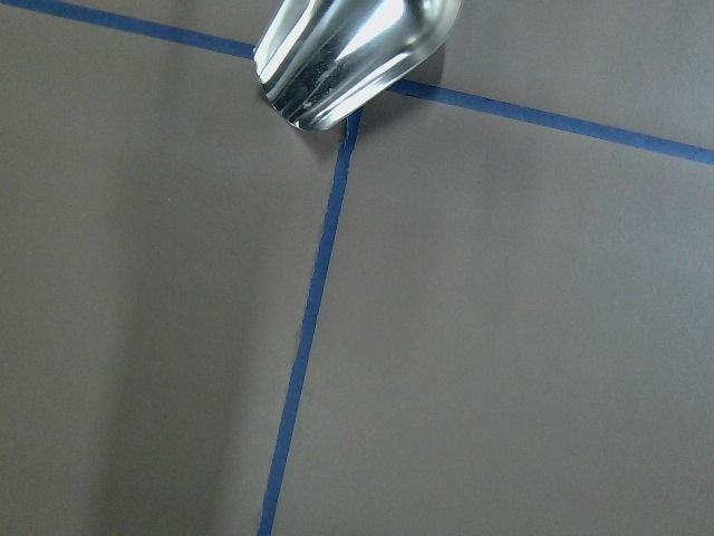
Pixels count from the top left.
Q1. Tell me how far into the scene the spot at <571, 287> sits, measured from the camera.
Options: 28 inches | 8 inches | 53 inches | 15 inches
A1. 15 inches

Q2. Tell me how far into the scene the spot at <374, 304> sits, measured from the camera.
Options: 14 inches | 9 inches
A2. 14 inches

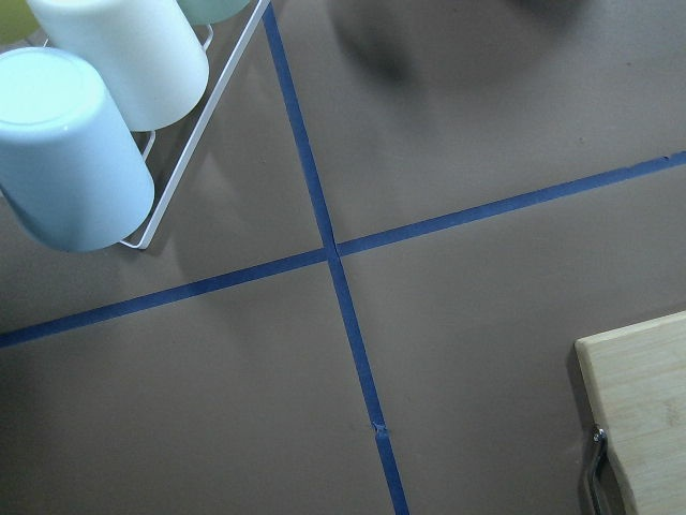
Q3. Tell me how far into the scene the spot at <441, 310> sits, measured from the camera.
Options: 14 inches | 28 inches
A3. 14 inches

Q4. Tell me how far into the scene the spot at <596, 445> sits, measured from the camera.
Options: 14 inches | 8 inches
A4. 14 inches

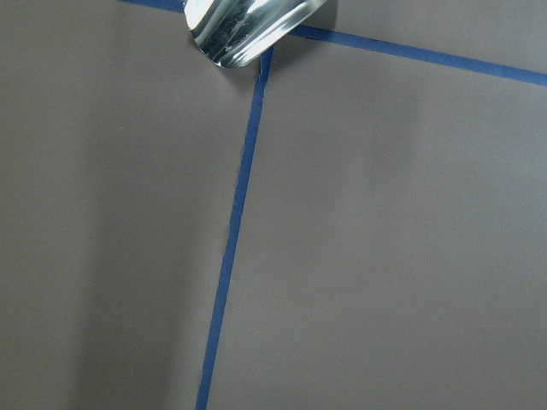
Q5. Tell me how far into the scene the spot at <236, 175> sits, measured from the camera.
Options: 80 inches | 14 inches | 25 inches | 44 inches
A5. 14 inches

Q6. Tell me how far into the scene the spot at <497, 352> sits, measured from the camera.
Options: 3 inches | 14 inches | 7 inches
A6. 14 inches

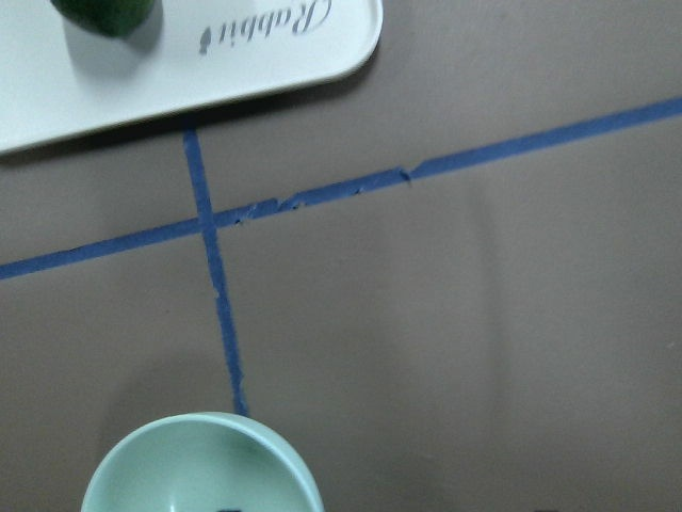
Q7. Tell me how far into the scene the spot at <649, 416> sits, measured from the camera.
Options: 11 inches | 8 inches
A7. 11 inches

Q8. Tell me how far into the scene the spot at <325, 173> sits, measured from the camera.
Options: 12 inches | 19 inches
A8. 12 inches

